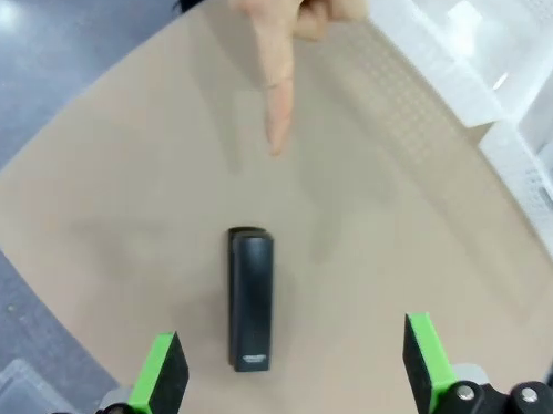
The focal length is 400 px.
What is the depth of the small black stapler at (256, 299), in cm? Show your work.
Real span ≈ 3.4 cm
Endpoints: (228, 299), (272, 299)
Span in pixels = 272 - 228 = 44 px
Depth = focal length × real span / span in pixels = 400 × 3.4 / 44 = 30.9 cm
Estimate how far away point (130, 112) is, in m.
0.34
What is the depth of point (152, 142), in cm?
33.9
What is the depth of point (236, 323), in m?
0.30
